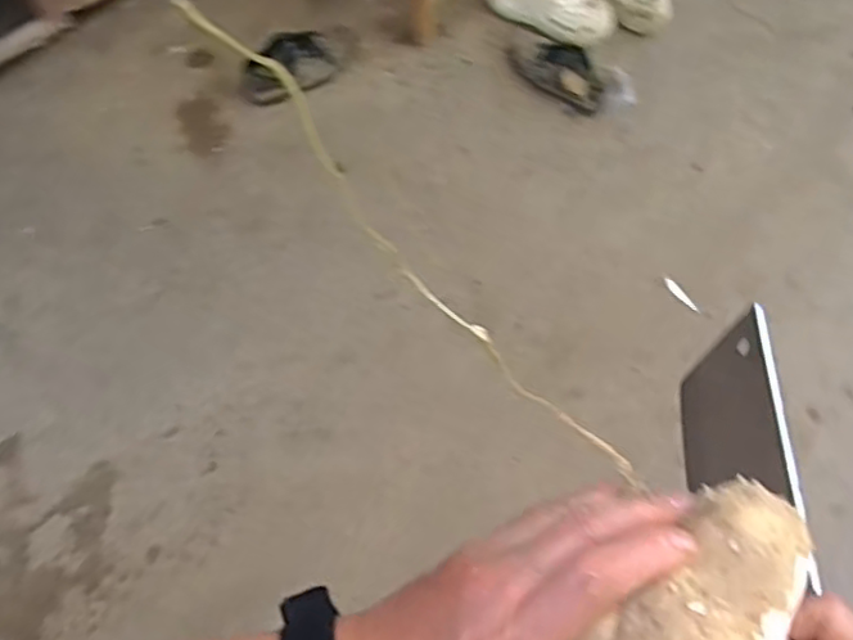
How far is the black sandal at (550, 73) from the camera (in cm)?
152.7
